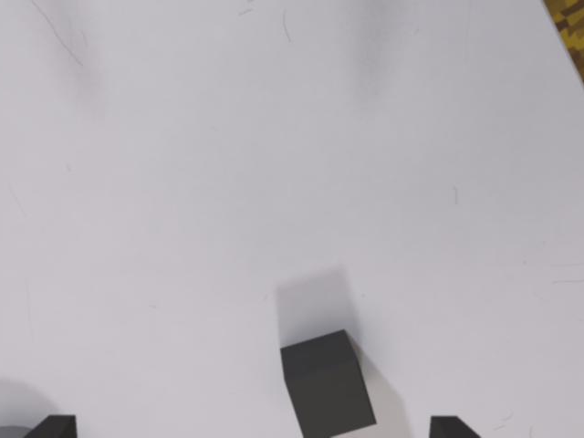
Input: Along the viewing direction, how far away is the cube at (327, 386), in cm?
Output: 16.9 centimeters
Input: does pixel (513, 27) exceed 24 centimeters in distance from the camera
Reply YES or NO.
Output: NO
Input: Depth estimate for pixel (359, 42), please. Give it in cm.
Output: 17.1 centimeters
